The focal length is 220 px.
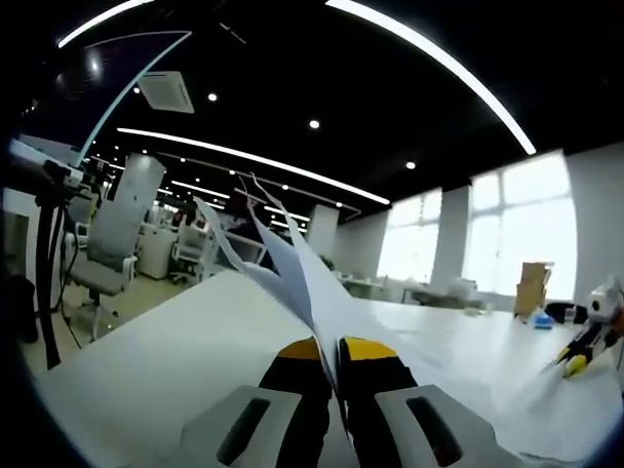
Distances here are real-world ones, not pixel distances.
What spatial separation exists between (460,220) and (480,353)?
3.15 meters

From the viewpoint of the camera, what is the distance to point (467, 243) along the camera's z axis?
2517mm

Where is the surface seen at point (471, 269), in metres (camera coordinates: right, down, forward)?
(2.170, 0.488, 2.342)

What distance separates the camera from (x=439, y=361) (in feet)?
0.91

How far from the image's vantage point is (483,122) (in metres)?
1.85

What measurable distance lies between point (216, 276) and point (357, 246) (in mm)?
5694

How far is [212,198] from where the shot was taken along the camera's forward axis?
640.0 centimetres

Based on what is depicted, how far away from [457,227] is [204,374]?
11.565 ft

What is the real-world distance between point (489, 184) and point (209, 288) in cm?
347.7

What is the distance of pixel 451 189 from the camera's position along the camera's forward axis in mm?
3089

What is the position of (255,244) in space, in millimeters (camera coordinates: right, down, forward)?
(-491, 91, 1815)

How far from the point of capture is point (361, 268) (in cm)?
545.9

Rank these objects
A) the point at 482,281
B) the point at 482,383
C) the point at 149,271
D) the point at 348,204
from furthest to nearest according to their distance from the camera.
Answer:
the point at 348,204 → the point at 149,271 → the point at 482,281 → the point at 482,383

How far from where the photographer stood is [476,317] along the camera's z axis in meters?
0.89

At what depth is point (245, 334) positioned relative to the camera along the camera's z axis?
0.941 ft

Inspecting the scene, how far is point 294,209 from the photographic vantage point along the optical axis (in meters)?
6.36

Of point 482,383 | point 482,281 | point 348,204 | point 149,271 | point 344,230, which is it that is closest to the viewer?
point 482,383

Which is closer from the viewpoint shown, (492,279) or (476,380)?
(476,380)

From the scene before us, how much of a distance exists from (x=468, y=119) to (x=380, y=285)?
2950 millimetres

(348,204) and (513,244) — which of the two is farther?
(348,204)

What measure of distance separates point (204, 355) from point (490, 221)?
3258 millimetres

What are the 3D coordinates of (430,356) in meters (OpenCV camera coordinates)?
(0.210, 0.225, 0.303)

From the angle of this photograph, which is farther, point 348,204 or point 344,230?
point 344,230
